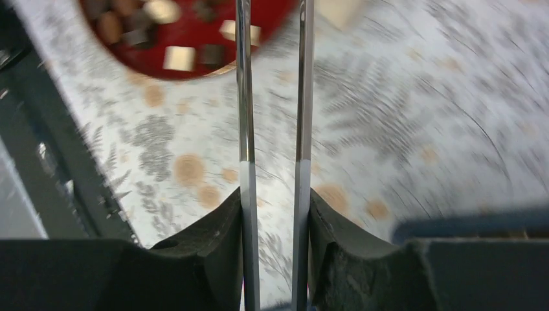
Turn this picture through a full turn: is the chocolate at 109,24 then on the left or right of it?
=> left
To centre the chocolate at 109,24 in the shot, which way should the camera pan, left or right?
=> left
